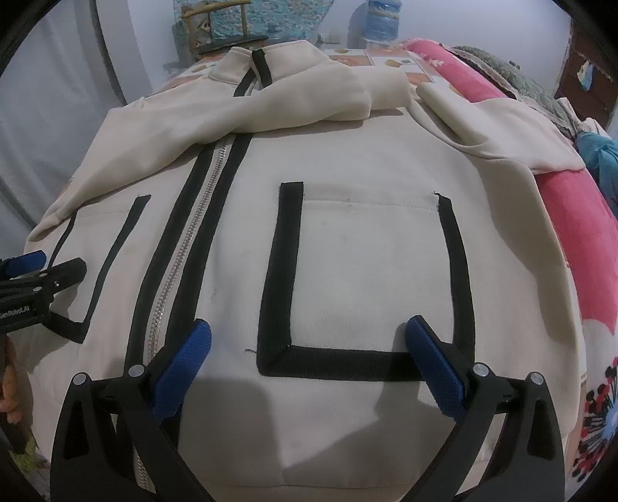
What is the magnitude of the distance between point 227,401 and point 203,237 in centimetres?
9.6

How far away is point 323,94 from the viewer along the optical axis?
17.5 centimetres

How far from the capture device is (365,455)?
0.076 meters

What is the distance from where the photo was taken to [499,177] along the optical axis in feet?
0.447

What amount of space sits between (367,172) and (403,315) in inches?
4.19

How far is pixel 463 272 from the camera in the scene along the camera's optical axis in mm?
122

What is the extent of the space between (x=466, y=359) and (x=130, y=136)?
1.220 feet

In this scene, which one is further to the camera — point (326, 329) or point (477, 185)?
point (477, 185)

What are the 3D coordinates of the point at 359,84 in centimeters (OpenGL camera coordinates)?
(4.9, 15.7, -17.3)

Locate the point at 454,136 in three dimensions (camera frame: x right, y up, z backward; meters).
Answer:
(0.149, 0.119, -0.184)

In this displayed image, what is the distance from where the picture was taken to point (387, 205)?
5.81 inches

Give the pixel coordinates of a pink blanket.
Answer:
(571, 216)

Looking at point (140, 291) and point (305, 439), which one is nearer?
point (305, 439)

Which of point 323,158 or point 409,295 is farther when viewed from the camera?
point 323,158

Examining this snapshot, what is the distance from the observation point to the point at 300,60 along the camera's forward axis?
0.807ft

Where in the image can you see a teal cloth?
(596, 160)

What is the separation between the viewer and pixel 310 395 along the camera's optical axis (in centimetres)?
9.0

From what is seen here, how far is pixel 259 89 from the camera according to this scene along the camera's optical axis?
0.827 ft
